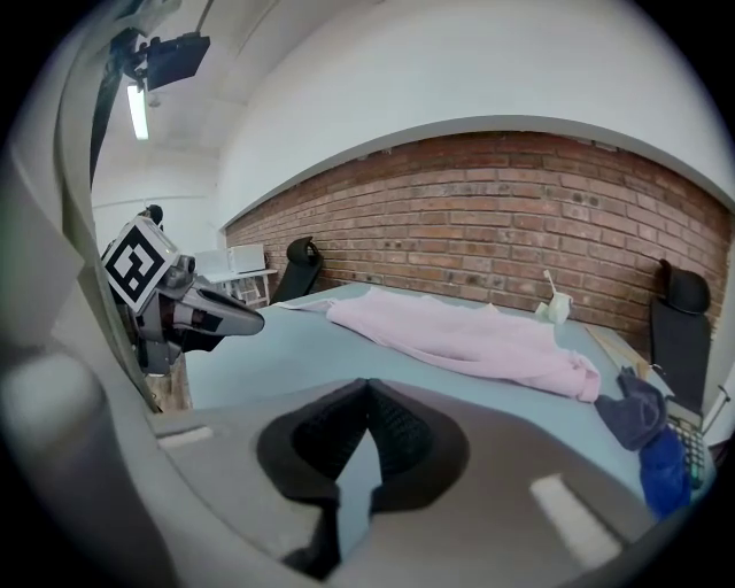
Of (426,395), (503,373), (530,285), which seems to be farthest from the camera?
(530,285)

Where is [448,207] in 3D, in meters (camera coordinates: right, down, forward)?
(0.323, -0.350, 0.624)

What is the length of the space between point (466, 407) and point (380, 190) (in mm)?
910

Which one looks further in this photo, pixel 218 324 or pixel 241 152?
pixel 241 152

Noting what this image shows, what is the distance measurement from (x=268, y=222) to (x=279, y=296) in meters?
0.952

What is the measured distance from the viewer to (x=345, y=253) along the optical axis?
997mm

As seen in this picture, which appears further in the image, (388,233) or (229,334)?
(388,233)

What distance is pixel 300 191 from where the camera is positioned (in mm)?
1136

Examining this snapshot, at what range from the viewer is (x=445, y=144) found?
0.553m

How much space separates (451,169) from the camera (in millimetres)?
572

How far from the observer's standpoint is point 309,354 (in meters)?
0.321

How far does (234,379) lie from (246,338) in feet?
0.487

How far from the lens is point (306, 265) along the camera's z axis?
983mm

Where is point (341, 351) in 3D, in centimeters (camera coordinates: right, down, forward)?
(-5.3, 11.6, 32.9)

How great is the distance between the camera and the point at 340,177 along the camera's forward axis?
90.1 centimetres

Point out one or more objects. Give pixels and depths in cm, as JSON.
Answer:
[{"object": "garment", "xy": [459, 333], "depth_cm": 36.4}]

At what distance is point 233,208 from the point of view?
182.2 centimetres

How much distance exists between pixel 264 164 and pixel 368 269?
1340 millimetres
